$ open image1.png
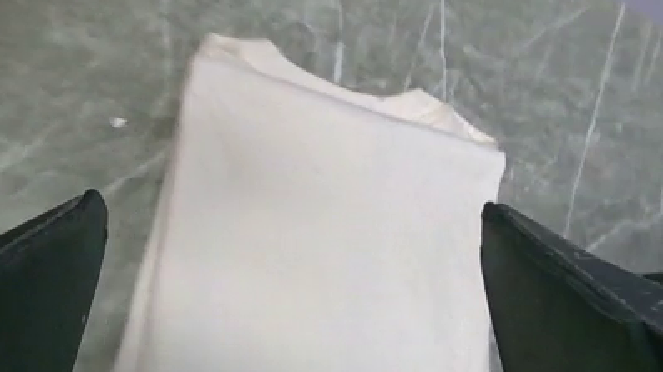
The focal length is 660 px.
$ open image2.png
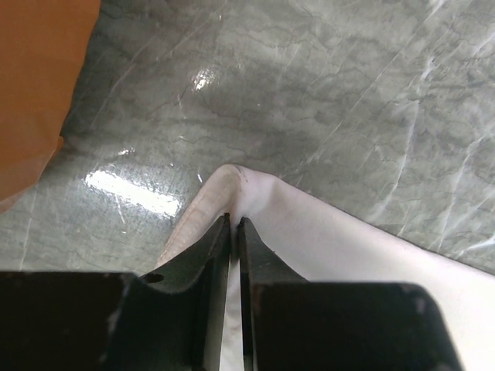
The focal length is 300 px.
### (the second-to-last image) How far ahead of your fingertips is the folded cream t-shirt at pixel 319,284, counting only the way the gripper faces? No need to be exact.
About 105mm.

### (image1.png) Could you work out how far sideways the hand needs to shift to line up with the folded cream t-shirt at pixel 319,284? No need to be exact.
Right by 6mm.

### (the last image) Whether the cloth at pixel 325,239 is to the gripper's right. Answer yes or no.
Yes.

